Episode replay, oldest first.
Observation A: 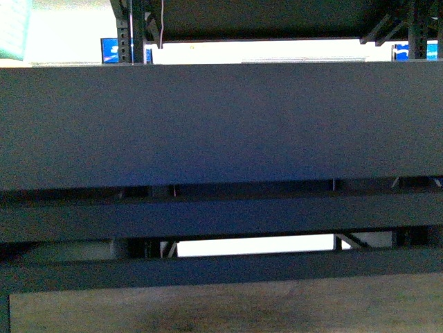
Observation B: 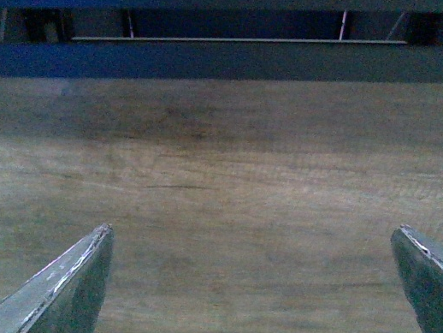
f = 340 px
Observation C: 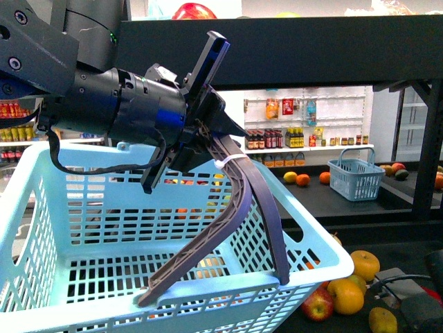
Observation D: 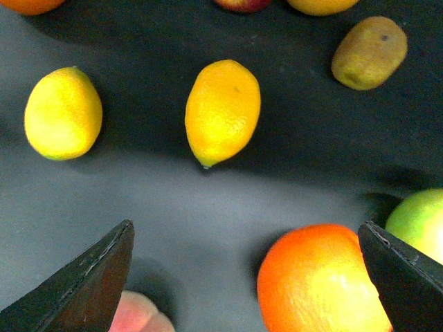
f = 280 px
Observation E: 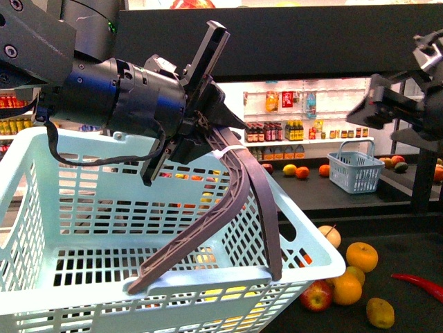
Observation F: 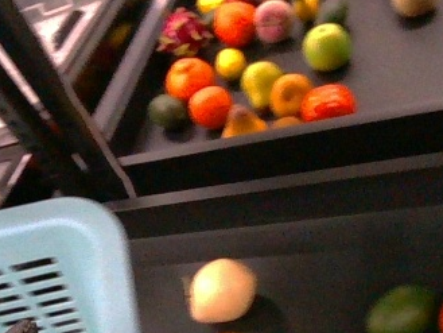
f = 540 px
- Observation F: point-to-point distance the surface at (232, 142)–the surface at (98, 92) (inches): 16.2
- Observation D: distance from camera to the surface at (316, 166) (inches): 10.2
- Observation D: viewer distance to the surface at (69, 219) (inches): 9.6
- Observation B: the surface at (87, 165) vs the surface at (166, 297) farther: surface at (166, 297)
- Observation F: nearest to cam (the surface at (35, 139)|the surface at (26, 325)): surface at (26, 325)
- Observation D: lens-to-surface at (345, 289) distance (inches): 6.4
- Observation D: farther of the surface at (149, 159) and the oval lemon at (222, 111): surface at (149, 159)
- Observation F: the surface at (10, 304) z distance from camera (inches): 12.3
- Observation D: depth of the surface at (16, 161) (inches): 9.8
